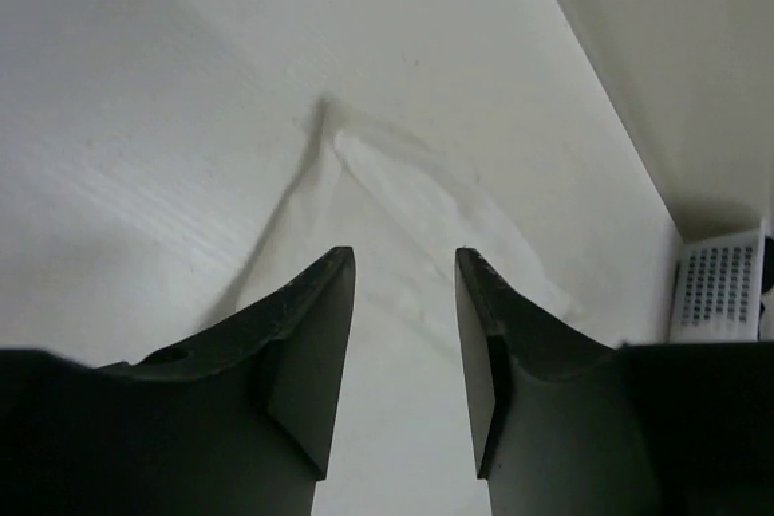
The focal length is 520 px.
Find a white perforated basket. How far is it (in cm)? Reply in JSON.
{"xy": [718, 288], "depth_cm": 66.3}
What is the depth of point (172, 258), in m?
0.203
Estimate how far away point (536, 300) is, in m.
0.423
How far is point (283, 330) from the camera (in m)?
0.087
